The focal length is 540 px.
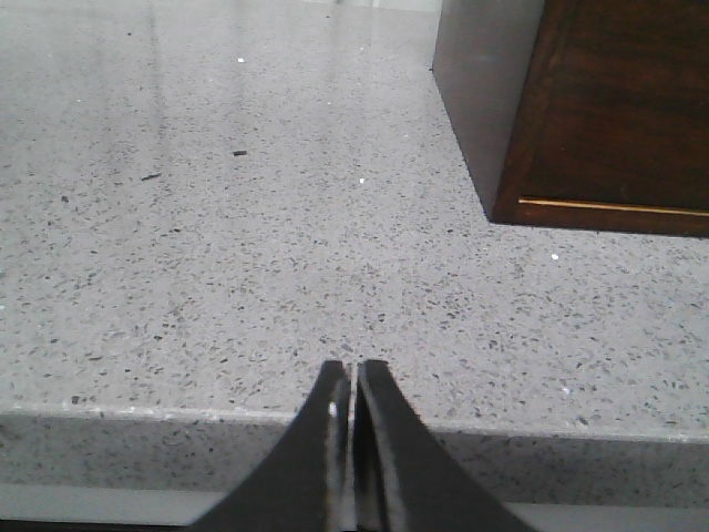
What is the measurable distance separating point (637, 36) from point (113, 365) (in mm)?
230

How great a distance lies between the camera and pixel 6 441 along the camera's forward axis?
170 millimetres

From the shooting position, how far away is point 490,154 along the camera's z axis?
275 millimetres

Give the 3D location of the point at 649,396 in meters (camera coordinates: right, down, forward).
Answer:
(0.101, 0.052, 0.190)

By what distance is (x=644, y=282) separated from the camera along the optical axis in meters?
0.241

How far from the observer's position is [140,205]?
26.3cm

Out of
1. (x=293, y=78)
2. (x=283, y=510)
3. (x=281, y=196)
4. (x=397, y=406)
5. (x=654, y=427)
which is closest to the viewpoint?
(x=283, y=510)

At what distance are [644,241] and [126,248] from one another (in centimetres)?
24.0

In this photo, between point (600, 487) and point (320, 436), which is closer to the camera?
point (320, 436)

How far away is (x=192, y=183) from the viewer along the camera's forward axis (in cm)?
28.5

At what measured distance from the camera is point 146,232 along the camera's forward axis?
0.245m

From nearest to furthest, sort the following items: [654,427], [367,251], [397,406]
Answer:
1. [397,406]
2. [654,427]
3. [367,251]

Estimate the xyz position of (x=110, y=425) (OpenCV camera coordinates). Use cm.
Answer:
(-7.5, 5.5, 16.9)

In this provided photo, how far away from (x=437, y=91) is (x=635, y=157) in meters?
0.216

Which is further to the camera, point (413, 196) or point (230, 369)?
point (413, 196)

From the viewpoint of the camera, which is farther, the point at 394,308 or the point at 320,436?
the point at 394,308

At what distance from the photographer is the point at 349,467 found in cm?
9.5

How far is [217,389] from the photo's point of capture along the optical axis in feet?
0.582

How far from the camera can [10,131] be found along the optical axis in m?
0.319

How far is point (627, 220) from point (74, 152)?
0.291 m

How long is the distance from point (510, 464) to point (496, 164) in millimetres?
139

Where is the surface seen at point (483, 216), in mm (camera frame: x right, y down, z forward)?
(65, -14, 277)

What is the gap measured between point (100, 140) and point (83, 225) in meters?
0.092
